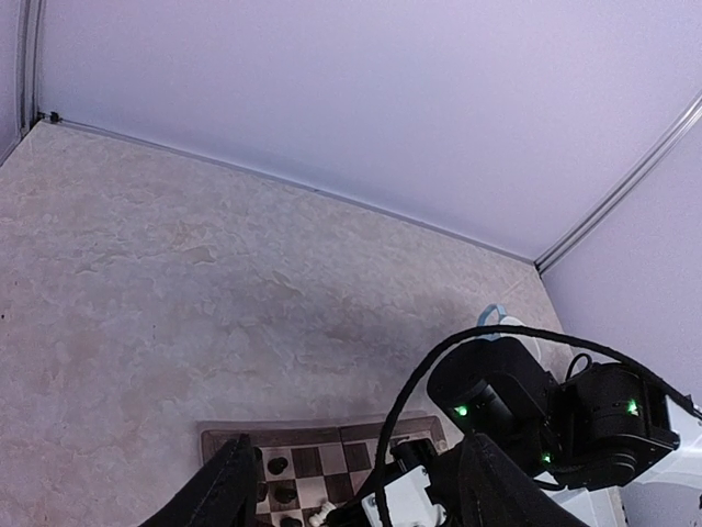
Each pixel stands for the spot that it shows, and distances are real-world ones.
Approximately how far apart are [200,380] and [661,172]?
99.3 centimetres

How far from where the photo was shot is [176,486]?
0.29m

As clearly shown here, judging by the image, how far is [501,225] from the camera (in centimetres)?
84.0

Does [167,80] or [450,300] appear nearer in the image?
[167,80]

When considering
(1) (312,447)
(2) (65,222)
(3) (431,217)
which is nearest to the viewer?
(1) (312,447)

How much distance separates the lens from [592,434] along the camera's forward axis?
18.8 cm

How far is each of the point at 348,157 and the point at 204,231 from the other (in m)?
0.29

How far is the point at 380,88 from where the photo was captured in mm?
559

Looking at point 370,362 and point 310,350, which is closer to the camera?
point 310,350

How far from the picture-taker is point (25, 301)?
0.31 meters

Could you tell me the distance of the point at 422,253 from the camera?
0.71 m

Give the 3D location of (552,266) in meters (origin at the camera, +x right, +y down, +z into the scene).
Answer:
(0.537, 0.007, 0.949)

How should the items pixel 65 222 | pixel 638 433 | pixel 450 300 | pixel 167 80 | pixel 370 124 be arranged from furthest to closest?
pixel 450 300 → pixel 370 124 → pixel 167 80 → pixel 65 222 → pixel 638 433

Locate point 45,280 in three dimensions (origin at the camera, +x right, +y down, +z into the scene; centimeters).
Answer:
(-34.4, 1.9, 34.0)

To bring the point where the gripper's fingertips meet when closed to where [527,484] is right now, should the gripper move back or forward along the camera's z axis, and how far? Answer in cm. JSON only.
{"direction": "back", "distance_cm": 2.9}

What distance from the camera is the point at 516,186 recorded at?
29.57 inches

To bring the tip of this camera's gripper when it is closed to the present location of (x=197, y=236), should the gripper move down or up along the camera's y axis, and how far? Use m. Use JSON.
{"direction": "up", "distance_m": 0.087}

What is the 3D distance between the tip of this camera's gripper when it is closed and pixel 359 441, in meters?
0.32

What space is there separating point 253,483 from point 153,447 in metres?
0.29

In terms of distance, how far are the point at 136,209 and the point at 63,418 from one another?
0.29 m

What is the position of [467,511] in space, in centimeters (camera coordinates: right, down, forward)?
(3.0, 6.4, 8.3)

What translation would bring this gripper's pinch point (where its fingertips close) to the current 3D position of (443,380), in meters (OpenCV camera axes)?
(0.058, 0.025, 0.145)

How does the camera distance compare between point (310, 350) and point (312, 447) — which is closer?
point (312, 447)

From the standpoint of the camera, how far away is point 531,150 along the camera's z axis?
68.3cm

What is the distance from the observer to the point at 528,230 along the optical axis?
0.86 m

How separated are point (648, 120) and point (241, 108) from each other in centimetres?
82.2

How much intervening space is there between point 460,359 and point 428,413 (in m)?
0.28
